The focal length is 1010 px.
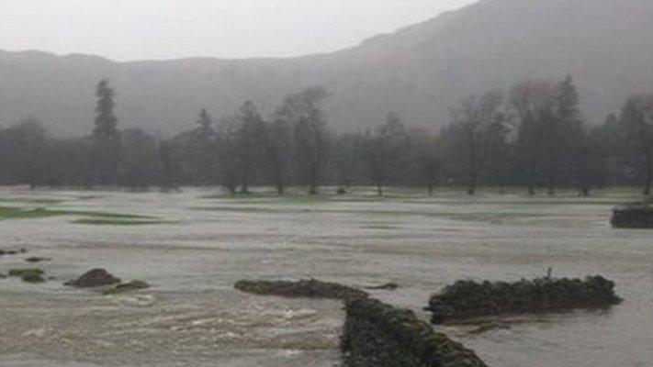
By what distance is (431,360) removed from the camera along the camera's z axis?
21101 millimetres

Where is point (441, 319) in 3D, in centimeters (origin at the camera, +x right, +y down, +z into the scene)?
(396, 471, 3484)

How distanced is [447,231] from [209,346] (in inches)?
1908

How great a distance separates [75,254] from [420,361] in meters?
41.3

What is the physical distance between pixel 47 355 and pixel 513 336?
47.9ft

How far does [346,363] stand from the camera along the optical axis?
27683 millimetres

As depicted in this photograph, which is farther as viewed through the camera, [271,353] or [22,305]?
[22,305]

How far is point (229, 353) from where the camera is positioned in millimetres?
29250

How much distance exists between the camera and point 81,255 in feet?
194

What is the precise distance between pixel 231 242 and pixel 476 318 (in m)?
33.7

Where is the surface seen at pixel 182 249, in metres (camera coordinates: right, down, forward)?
(-8.98, 4.09, 62.36)

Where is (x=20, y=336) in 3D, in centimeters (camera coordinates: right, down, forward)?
(-979, 490, 3180)

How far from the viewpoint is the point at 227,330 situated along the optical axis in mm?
33067

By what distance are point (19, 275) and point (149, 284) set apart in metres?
7.81

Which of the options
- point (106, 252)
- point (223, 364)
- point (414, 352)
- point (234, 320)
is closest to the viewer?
point (414, 352)

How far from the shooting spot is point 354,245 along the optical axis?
65673mm

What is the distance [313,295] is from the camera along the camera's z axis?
40851 millimetres

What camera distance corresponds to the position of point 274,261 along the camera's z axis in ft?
180

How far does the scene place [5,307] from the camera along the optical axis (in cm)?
3796

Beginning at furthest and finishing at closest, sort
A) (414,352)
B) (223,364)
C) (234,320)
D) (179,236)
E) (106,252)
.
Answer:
(179,236) → (106,252) → (234,320) → (223,364) → (414,352)

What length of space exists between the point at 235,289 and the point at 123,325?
9.62 meters

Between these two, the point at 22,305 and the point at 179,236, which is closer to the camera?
the point at 22,305
